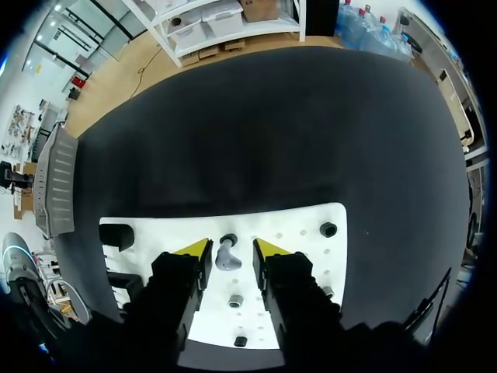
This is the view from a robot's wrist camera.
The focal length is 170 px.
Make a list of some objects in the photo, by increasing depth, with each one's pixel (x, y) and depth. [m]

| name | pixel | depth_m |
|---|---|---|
| gray plastic part | [225, 261] | 0.095 |
| gray plastic part | [328, 290] | 0.101 |
| black cylindrical cap | [327, 229] | 0.107 |
| white perforated board | [232, 306] | 0.111 |
| gray plastic part | [236, 301] | 0.113 |
| cardboard box | [239, 43] | 1.026 |
| cardboard box | [213, 50] | 1.087 |
| cardboard box | [193, 57] | 1.138 |

